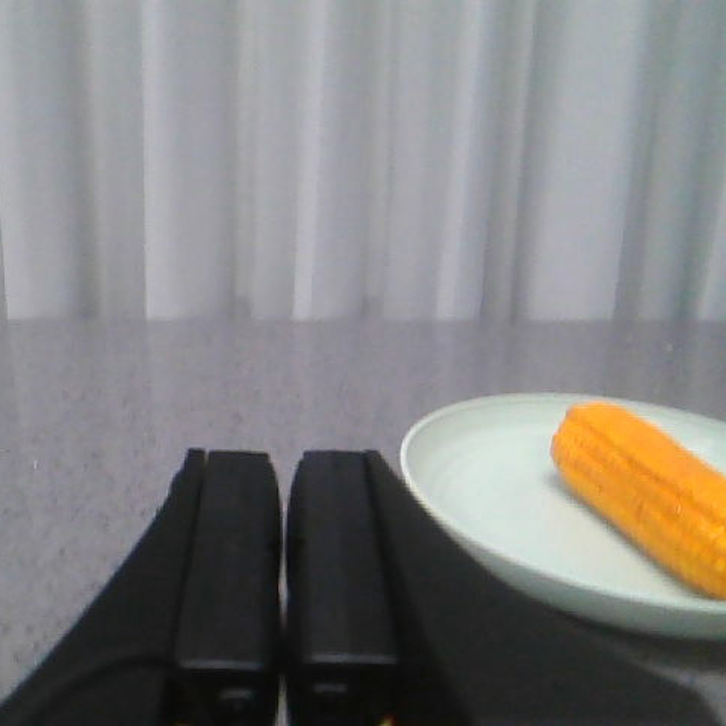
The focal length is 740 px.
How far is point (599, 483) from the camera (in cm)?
34.2
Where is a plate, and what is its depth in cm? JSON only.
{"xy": [477, 468], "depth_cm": 39.2}
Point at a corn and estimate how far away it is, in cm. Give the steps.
Location: (691, 518)
Endpoints: (640, 547), (699, 460)
Span in the image = sqrt((699 - 640)^2 + (547 - 460)^2) = 105 px
Real span ≈ 4.4 cm
Distance = focal length * real span / span in the image = 740 * 4.4 / 105 = 31.0 cm
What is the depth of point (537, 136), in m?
0.717
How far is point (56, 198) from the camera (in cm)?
70.1
